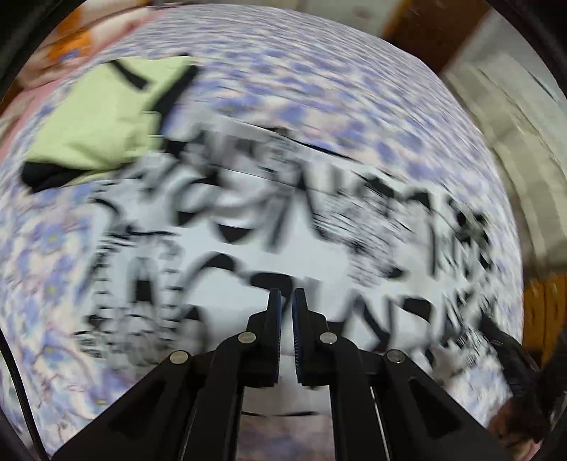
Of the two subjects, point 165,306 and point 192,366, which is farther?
point 165,306

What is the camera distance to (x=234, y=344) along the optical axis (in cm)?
7.3

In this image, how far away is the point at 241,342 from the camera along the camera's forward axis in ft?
0.246

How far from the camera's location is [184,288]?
0.159 metres

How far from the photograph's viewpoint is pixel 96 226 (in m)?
0.152

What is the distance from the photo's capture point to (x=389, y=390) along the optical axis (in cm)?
5.2

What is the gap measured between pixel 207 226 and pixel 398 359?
0.555ft

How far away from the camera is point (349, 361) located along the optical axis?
6.3 centimetres

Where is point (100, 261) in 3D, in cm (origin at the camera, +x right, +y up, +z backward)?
(-16.4, -2.0, -14.5)

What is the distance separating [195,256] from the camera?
0.170 m

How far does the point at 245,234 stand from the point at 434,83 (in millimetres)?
1048

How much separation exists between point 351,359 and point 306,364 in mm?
15

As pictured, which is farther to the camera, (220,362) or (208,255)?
(208,255)

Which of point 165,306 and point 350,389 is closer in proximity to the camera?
point 350,389

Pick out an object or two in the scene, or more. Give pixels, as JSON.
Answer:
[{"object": "blue-and-white floral sheet", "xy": [318, 71]}]

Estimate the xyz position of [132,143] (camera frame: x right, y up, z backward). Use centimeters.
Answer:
(-15.9, 10.2, -17.5)

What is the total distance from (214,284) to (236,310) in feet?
0.087

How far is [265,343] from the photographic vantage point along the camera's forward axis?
78 millimetres
